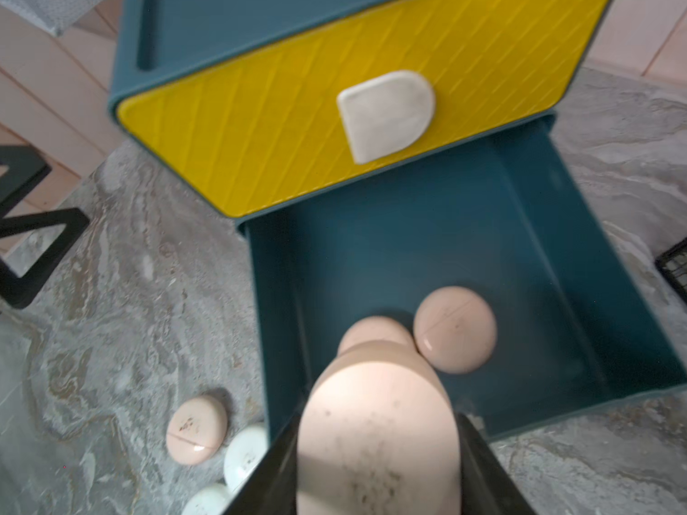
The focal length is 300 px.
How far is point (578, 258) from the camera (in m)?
0.175
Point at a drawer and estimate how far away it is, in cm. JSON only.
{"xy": [239, 120], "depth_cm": 11.3}
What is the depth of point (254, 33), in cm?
9.6
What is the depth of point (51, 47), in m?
0.377
